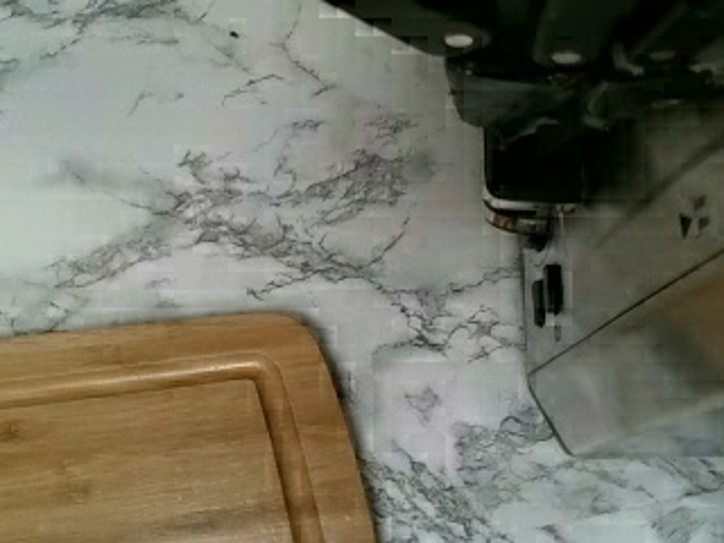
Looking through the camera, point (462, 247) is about 28.5 cm away.
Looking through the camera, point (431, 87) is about 31.0 cm away.
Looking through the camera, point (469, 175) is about 29.6 cm away.
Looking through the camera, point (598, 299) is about 17.9 cm away.
